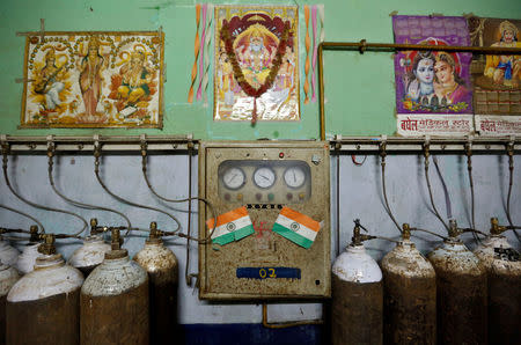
Let me know whether the hanging streamer at [207, 54] is farther from the camera than 2ft. Reply YES or NO. YES.
Does point [470, 112] lie farther from the camera than point [255, 171]? Reply YES or NO. YES.
How far back from the lens is the control panel box? Use feet. No need to be exact. In camera coordinates, the control panel box has a depth of 4ft.
Give me the range from the camera to point [309, 13]. Use feet. No need to be exact. In this image, the depth of point [309, 13] is roughly 4ft.
What is the depth value of point [296, 236]? Use feet. No need to be exact. The range from the camera to point [296, 236] is 4ft.
In three-dimensional space, how far apart are the control panel box at [265, 220] and point [309, 13]? Use feet. No need to be exact. In the real scene, the control panel box at [265, 220] and point [309, 13] are separated by 3ft, point to point.
Measure how far the hanging streamer at [207, 54] and point [470, 112] are from each other. Use feet. No need to be exact. The direct distance between the hanging streamer at [207, 54] and point [470, 112] works out to 4ft.
